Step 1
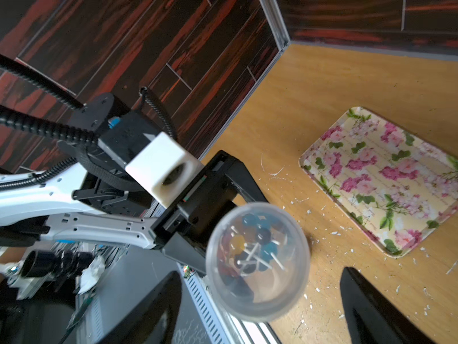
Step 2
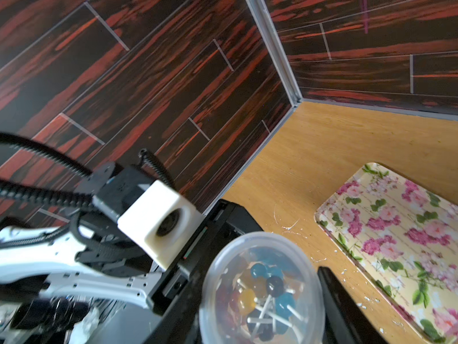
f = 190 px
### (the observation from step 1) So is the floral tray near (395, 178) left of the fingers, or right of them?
right

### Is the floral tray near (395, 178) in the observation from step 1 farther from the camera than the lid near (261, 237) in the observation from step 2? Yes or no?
yes

